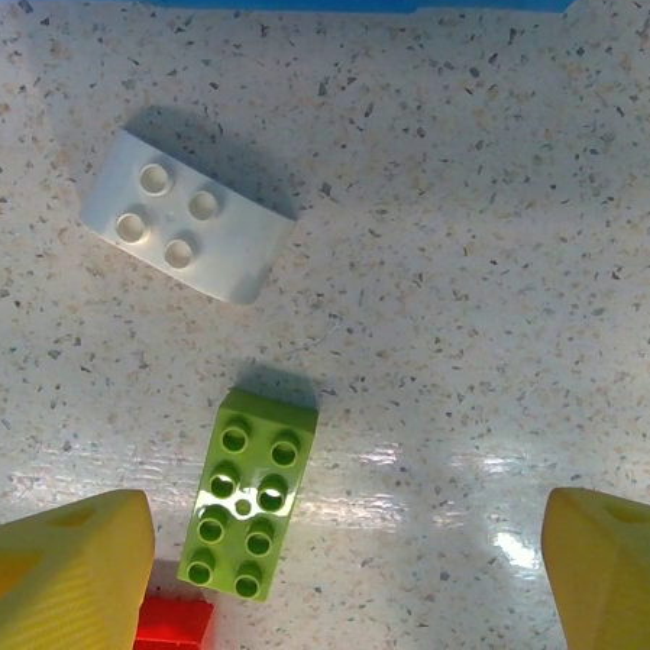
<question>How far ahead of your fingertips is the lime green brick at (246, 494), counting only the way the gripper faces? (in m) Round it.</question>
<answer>0.07 meters</answer>
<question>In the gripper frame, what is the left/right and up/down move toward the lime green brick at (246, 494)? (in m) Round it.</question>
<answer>left 0.03 meters, down 0.06 meters</answer>
